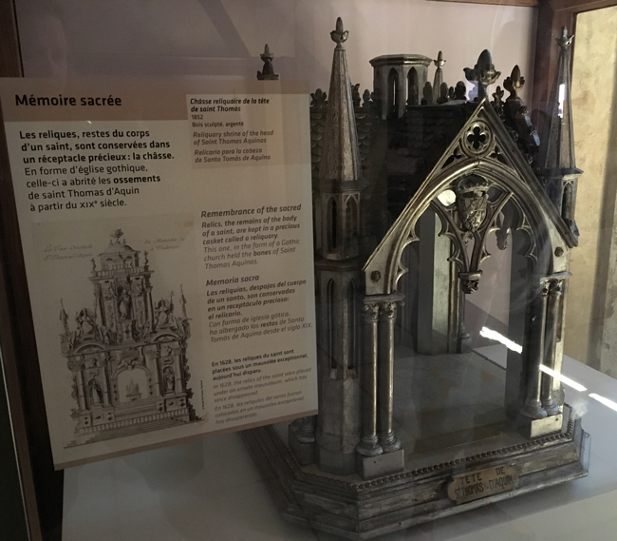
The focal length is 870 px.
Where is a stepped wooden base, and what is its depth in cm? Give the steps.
Position in the image: (414, 485)
Opposite edges: (271, 493), (588, 465)
Apparent size = sqrt((588 - 271)^2 + (493 - 465)^2) = 318 px
True size: about 44.2 cm
Distance from the camera = focal length * true size / apparent size = 870 * 44.2 / 318 = 120.9 cm
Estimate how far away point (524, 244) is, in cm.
123.3
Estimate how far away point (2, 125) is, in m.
0.958
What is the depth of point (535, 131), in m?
1.187
